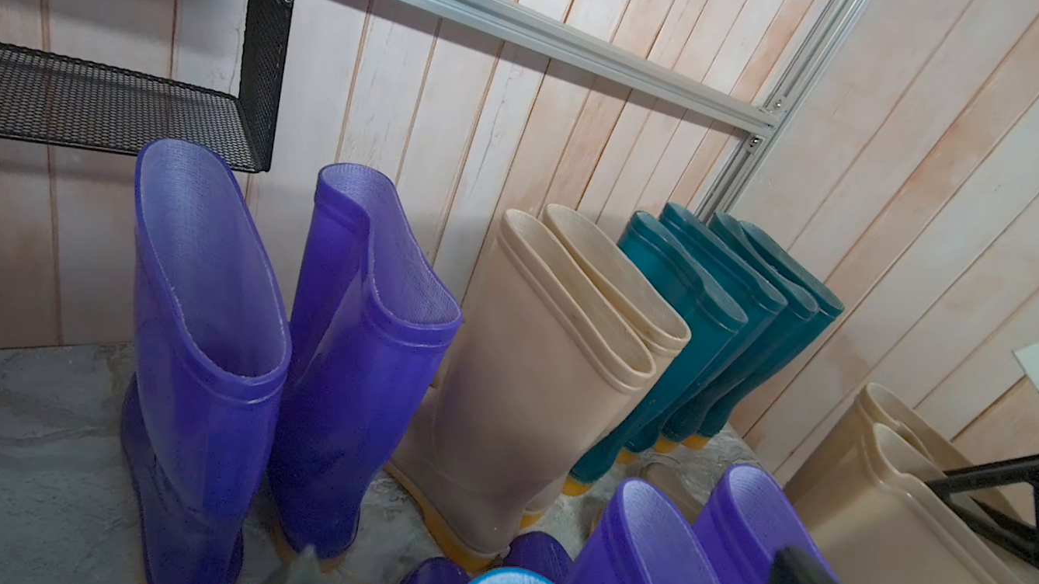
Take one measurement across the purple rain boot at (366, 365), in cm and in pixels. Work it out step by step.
Actual size ≈ 26.6 cm
Edge pixels: (329, 561), (399, 200)
Size in the image = √((399 - 329)² + (561 - 200)²) = 368 px
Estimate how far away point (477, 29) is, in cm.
48.0
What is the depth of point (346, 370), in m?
0.293
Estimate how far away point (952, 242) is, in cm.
66.9
